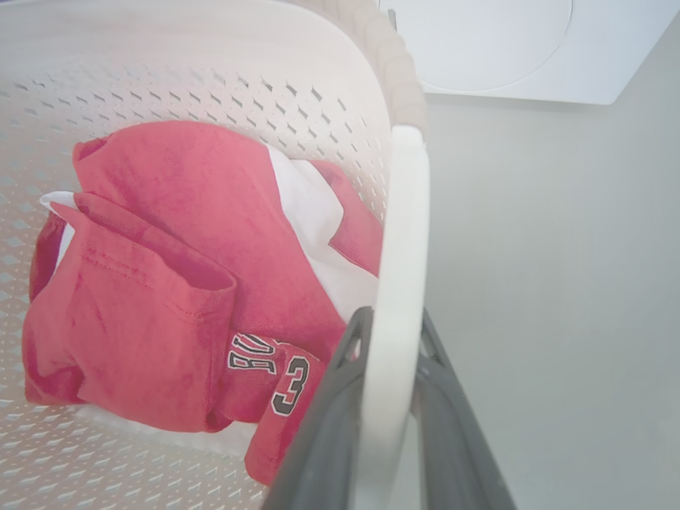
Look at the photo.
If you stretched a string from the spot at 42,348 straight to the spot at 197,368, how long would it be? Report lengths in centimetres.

10.5 cm

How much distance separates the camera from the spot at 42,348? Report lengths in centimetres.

21.2 cm

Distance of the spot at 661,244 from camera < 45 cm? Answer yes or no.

Yes

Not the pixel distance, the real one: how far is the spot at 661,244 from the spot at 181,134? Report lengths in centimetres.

30.3 cm

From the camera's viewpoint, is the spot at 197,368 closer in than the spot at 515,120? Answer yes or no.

Yes

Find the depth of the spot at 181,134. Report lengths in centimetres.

19.4 cm

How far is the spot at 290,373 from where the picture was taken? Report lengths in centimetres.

17.4 cm

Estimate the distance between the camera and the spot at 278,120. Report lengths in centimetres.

18.0 cm

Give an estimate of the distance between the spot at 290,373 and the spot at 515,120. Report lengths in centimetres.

23.4 cm

